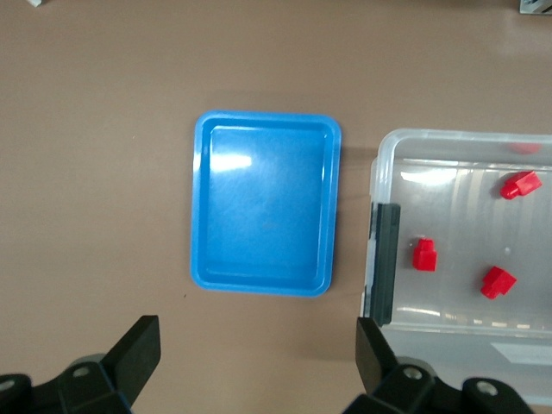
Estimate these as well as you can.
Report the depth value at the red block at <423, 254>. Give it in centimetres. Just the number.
60.1
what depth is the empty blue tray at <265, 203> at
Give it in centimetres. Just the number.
64.0
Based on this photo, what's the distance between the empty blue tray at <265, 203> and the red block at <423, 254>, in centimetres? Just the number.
30.4
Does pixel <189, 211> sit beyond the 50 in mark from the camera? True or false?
False.
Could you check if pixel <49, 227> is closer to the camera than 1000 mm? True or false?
True.
